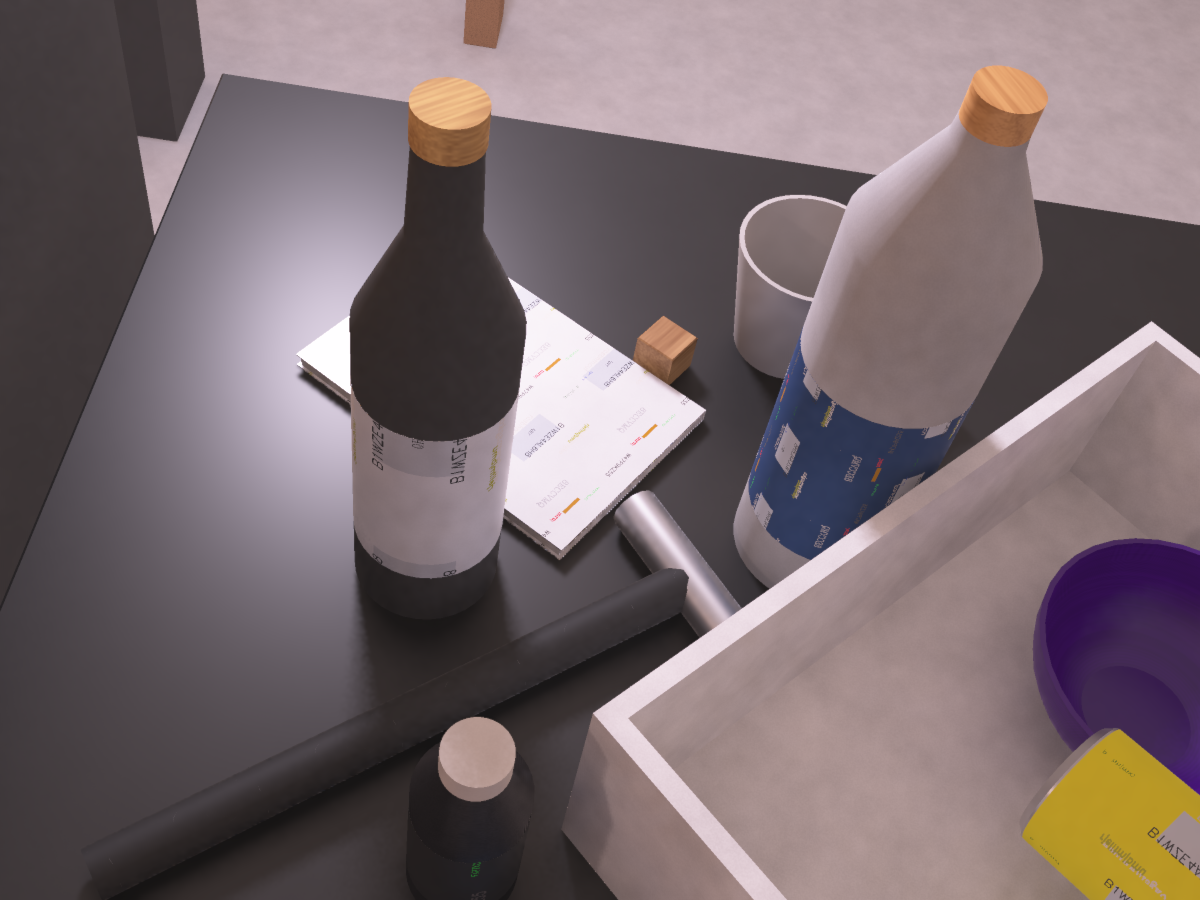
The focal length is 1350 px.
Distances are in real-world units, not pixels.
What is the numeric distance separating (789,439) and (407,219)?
235 mm

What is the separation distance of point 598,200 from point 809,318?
1.063 feet

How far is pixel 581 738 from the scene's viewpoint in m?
0.672

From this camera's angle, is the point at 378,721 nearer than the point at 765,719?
Yes

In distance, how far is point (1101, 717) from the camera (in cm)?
71.1

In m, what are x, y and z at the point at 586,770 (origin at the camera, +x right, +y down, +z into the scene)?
(-0.006, 0.138, 0.582)

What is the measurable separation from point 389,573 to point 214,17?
2.090m

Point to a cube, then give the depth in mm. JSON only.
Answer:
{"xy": [665, 350], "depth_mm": 806}

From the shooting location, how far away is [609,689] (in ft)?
2.267

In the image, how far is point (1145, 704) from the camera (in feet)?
2.359

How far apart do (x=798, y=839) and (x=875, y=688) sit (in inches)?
3.86

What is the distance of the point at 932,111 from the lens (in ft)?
8.502

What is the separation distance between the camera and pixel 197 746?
0.644m

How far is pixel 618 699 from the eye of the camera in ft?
1.816

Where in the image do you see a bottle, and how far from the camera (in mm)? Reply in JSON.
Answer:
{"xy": [435, 375], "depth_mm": 554}

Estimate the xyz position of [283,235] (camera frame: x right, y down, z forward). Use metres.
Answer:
(-0.202, -0.137, 0.860)

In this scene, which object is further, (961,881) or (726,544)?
(726,544)

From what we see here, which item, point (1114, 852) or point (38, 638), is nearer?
point (1114, 852)

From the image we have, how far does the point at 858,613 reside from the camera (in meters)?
0.702
